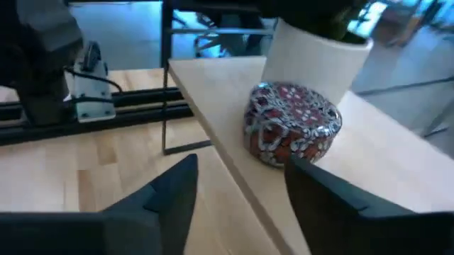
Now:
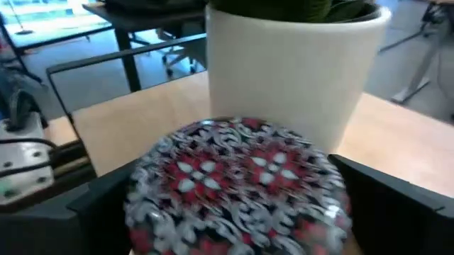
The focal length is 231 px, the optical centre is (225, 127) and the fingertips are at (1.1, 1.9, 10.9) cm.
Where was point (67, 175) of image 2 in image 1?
[125, 114]
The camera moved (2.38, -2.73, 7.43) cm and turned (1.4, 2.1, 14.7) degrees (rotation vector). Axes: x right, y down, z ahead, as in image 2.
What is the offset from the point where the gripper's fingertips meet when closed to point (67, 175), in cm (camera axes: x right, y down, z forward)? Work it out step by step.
Same point in image 1: (125, 114)
Lens distortion: small
With the camera's turn undone = (125, 114) rotated by (-1.4, -2.1, -14.7) degrees = (116, 147)
Parallax in x = 116 - 67 = 49 px
Pixels from centre = 116 - 225 = -109 px
Depth = (focal length × move right - pixels from centre × move ahead) / parallax = (231 × 2.38 - (-109) × 7.43) / 49 = (549.78 - (-809.87)) / 49 = 1359.65 / 49 = 27.7 cm
Right of the camera ≈ -19.2 cm
Down from the camera ≈ 5.8 cm
From the fingertips = (right, down, depth) - fingertips = (-19.2, 5.8, 27.7) - (1.1, 1.9, 10.9) = (-20.3, 3.9, 16.8) cm
Is that point where the fingertips would close? no
